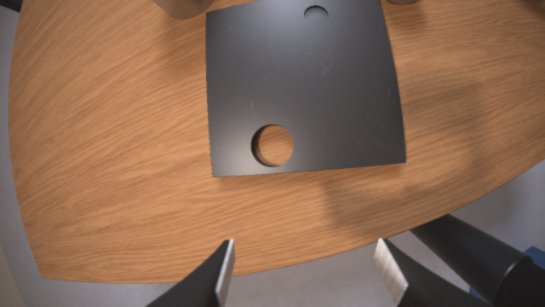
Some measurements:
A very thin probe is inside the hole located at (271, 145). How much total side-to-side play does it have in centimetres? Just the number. 4
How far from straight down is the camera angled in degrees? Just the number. 9
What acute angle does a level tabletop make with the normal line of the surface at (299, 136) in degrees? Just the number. 90
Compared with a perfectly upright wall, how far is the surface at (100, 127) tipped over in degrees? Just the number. 90
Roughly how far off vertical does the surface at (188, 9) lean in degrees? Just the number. 0
